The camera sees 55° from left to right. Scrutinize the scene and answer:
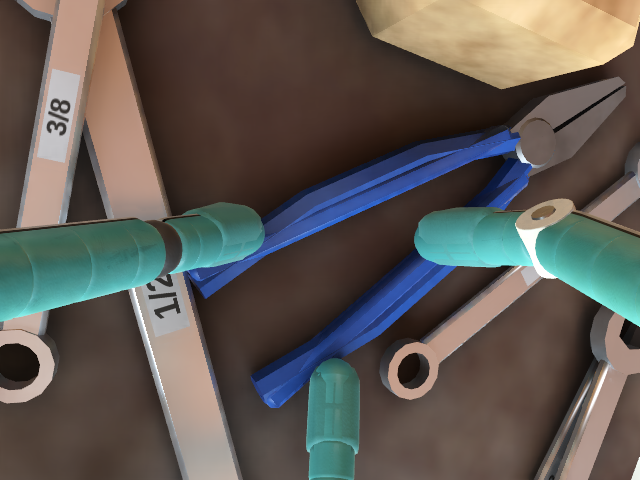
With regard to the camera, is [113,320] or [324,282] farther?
[324,282]

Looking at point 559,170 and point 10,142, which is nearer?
point 10,142

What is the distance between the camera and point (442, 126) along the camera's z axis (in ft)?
0.69

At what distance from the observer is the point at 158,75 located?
172 millimetres

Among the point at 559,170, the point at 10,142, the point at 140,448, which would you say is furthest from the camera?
the point at 559,170

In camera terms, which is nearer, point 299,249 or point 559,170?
point 299,249

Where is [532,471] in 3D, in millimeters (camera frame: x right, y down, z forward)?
(83, 90, 239)

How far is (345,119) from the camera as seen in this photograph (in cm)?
19.5

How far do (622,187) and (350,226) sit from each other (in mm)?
114

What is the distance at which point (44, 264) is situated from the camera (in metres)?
0.10

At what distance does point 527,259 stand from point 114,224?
0.292ft

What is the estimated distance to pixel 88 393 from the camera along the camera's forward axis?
17.3 cm

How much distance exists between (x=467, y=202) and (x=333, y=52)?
0.230ft

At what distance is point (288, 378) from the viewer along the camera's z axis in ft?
0.61

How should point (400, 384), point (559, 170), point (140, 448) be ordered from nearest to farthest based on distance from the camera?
point (140, 448) → point (400, 384) → point (559, 170)

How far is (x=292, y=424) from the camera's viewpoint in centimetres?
19.8

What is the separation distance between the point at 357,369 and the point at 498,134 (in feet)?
0.30

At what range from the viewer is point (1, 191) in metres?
0.16

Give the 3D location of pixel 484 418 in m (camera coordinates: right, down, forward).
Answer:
(0.061, 0.066, 0.227)

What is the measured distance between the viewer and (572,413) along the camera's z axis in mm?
238

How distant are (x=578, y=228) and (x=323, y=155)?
0.303 feet

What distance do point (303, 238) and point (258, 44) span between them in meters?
0.06

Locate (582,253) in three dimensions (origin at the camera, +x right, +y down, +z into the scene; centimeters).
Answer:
(4.8, 0.2, 11.3)
